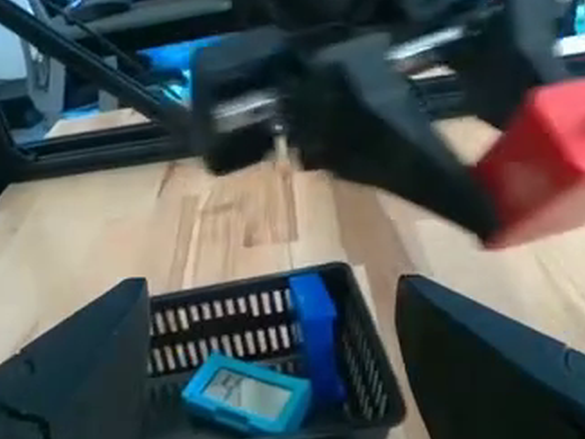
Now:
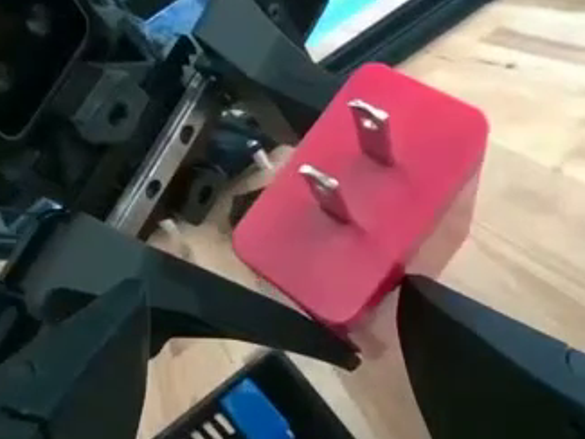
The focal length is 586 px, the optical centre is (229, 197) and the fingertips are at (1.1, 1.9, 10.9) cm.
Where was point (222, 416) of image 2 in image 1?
[287, 291]
